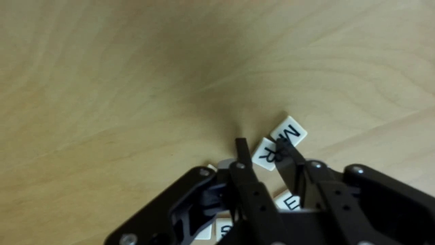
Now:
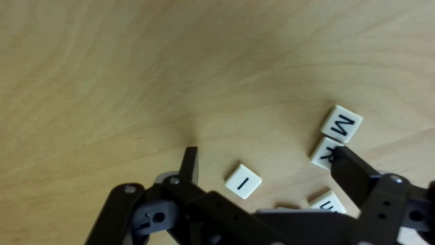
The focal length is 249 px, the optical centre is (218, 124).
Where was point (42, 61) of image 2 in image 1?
[11, 70]
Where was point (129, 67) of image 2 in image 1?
[99, 75]
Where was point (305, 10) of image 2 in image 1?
[260, 22]
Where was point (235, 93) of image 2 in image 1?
[201, 98]
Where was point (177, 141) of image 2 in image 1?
[147, 145]
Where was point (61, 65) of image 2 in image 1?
[31, 74]
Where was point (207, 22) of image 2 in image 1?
[172, 33]
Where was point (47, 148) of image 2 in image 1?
[18, 155]
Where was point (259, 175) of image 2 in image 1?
hidden
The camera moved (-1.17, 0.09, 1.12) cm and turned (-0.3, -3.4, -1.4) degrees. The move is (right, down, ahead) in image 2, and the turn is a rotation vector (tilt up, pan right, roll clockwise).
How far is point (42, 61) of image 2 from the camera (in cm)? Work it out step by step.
In image 1: (11, 70)
Lens distortion: small
With the camera's turn undone = (11, 70) rotated by (0.3, 3.4, 1.4) degrees = (36, 66)
Parallax in x = 36 − 42 = -6 px, too small to triangulate
Depth ≈ 15.0 cm
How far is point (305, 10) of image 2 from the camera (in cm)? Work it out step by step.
In image 1: (260, 22)
Lens distortion: small
With the camera's turn undone = (260, 22) rotated by (0.3, 3.4, 1.4) degrees = (278, 20)
Parallax in x = 278 − 305 = -27 px
Pixels from centre = 278 − 218 = 60 px
Depth = (focal length × move right − pixels from centre × move ahead) ÷ parallax = (249 × (-1.17) − 60 × 1.12) ÷ (-27) = (-291.33 − 67.2) ÷ (-27) = -358.53 ÷ (-27) = 13.3 cm
